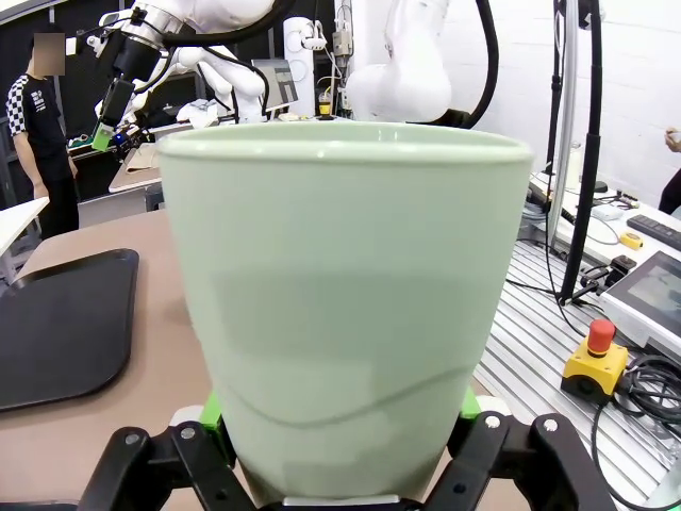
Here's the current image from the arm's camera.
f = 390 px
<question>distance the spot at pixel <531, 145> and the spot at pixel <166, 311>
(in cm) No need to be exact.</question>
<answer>around 274 cm</answer>
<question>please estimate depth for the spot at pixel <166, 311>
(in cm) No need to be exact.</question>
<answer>around 44 cm</answer>
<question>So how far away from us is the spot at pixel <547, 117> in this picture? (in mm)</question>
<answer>around 2275 mm</answer>
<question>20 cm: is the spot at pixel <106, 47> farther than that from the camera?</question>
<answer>yes</answer>
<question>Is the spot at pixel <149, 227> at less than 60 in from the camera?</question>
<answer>yes</answer>
